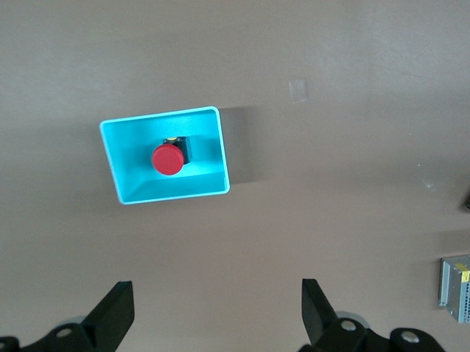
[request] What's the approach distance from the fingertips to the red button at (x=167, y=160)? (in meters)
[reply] 0.184 meters.
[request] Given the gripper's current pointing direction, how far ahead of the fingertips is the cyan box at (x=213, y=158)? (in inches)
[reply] 10.3 inches.
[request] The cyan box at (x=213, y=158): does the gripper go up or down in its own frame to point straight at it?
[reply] Up.
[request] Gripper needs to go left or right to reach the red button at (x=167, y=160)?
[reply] Left.
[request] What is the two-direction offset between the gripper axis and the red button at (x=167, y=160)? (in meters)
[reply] Left 0.073 meters, up 0.069 meters.
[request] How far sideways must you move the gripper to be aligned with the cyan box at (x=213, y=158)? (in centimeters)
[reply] Left 2.5 centimeters.
